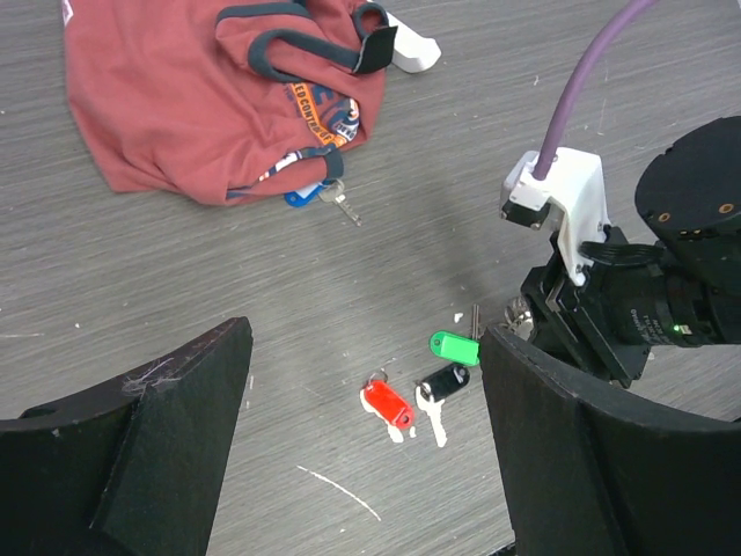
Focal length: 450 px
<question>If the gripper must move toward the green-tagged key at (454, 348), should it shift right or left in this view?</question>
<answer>right</answer>
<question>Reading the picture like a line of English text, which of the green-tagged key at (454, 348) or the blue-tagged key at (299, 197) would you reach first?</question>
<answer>the blue-tagged key</answer>
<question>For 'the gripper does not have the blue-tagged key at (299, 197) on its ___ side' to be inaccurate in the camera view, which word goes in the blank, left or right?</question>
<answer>left</answer>
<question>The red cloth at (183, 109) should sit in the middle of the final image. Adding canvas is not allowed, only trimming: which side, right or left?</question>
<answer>right</answer>
